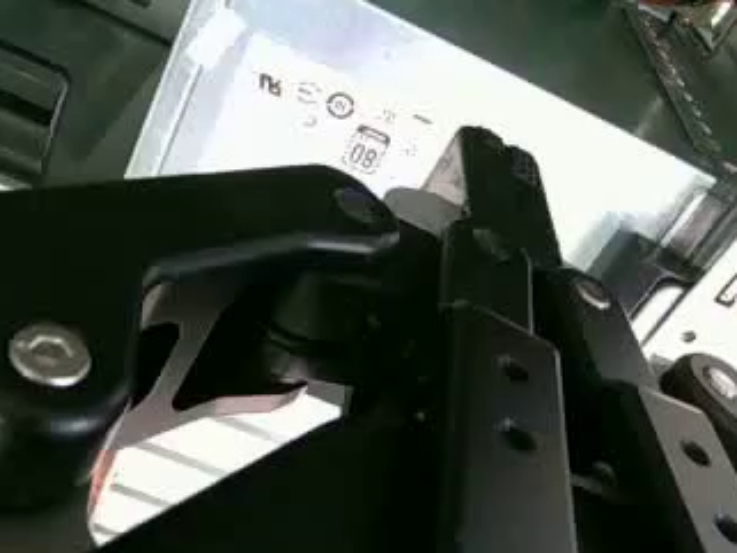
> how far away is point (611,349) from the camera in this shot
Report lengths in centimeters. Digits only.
11.3
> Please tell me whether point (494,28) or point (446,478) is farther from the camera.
point (494,28)
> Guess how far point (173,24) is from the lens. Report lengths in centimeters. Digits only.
36.4
